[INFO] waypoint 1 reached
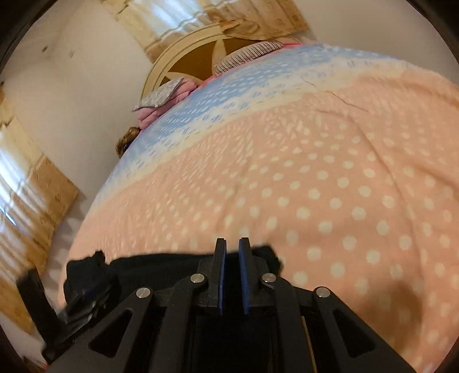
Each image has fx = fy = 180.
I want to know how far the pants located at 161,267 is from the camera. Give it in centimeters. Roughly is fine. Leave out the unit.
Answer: 15
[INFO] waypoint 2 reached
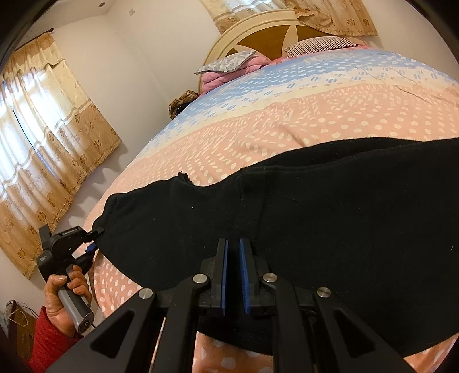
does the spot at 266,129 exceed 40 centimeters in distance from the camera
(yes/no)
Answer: No.
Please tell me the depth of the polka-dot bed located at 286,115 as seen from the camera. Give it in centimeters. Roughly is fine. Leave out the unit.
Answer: 26
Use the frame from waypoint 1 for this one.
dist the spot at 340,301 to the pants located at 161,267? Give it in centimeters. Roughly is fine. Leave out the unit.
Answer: 15
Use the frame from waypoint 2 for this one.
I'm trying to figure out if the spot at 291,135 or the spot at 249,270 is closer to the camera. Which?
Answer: spot at 249,270
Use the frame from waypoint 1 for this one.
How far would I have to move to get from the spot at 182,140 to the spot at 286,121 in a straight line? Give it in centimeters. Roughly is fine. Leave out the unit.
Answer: 29
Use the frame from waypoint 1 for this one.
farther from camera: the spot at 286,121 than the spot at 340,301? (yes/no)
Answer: Yes.
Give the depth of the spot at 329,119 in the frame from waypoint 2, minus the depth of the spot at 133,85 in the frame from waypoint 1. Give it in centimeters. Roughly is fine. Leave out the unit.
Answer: -122
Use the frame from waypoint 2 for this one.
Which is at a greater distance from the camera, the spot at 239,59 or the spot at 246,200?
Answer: spot at 239,59
